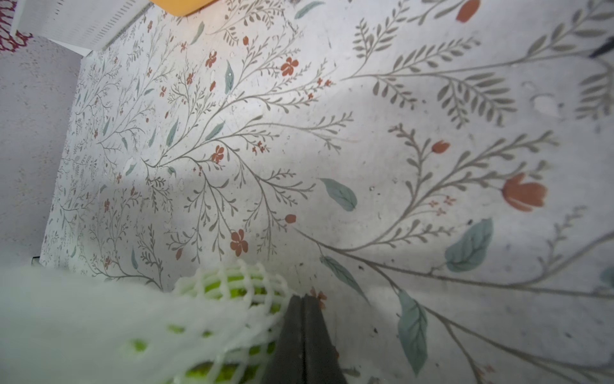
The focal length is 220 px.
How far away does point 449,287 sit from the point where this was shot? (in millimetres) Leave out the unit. 90
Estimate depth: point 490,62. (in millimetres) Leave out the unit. 93
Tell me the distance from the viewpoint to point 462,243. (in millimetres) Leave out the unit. 90
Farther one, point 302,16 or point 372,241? point 302,16
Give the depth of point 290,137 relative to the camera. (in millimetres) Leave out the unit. 146
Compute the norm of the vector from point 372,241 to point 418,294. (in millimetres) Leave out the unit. 29
